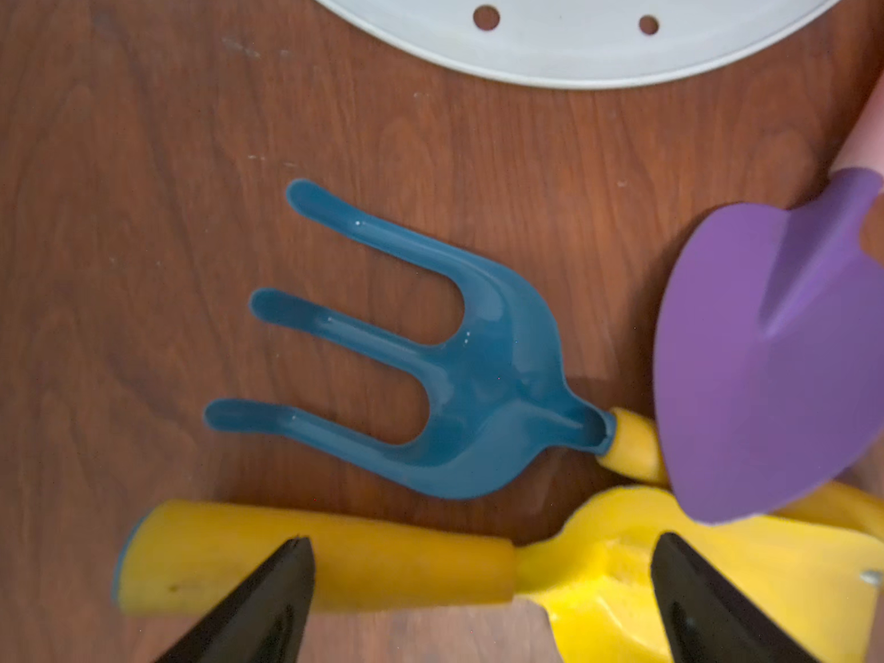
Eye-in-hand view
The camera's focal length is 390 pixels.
What up/down adjustment of the end effector, in its own frame, centers it on the purple trowel at (x=788, y=346)? (in centimeters) Digits only. Use signs: + is up. 2.9
Tell me the sideways distance I'd have to cover to line up with the purple trowel at (x=788, y=346). (in centimeters) Digits only. Count left as positive. -9.6
Which way, and how far, should the hand shift sideways to be centered on the yellow scoop at (x=800, y=566)? (in centimeters) Digits only. Count left as positive. -9.0
Let me know the depth of the yellow scoop at (x=800, y=566). (in centimeters) Digits only. 10.9
